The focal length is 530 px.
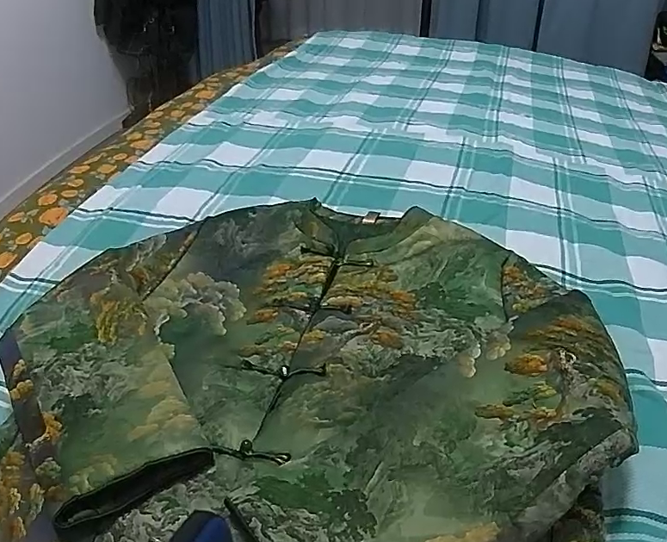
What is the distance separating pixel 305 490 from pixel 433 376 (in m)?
0.15

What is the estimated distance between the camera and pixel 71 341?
1.576ft

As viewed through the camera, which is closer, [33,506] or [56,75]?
[33,506]

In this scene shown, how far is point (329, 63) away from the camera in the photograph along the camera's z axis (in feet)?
4.74

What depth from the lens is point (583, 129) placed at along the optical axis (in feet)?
3.49

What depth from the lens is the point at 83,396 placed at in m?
0.43

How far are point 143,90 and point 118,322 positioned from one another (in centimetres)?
252.3

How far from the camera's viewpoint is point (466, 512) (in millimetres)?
311

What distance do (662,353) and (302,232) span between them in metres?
0.44

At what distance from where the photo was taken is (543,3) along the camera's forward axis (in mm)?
2132

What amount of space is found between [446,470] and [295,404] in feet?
0.47

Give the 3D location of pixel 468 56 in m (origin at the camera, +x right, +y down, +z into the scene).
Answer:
(0.384, -0.678, 1.514)

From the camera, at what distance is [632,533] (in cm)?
31.6

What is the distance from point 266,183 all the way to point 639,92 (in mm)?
1204

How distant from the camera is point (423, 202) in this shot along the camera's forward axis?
2.513 ft

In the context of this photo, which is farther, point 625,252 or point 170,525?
point 625,252

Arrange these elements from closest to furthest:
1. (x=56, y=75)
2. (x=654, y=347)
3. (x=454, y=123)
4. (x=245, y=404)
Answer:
(x=245, y=404) < (x=654, y=347) < (x=454, y=123) < (x=56, y=75)

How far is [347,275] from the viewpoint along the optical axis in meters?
0.59

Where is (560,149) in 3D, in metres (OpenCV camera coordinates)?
(0.436, -0.254, 0.963)

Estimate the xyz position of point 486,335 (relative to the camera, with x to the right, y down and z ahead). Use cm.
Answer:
(13.4, 5.6, 44.9)

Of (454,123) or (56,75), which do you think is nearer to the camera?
(454,123)

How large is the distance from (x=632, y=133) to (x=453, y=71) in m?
0.53

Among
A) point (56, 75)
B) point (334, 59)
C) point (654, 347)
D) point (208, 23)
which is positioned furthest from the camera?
point (208, 23)
